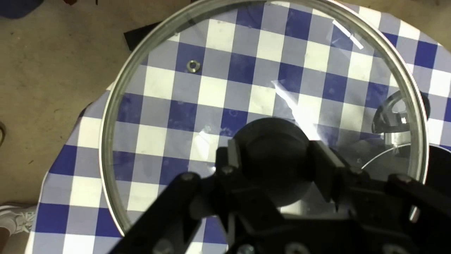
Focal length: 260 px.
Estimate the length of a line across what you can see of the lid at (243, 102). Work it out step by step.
True span ≈ 23.3 cm
Edge pixels: (102, 127), (409, 73)
Span in the image = √((409 - 102)² + (127 - 73)²) = 312 px
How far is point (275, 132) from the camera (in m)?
0.156
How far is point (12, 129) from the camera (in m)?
1.010
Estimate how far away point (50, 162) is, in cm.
104.1
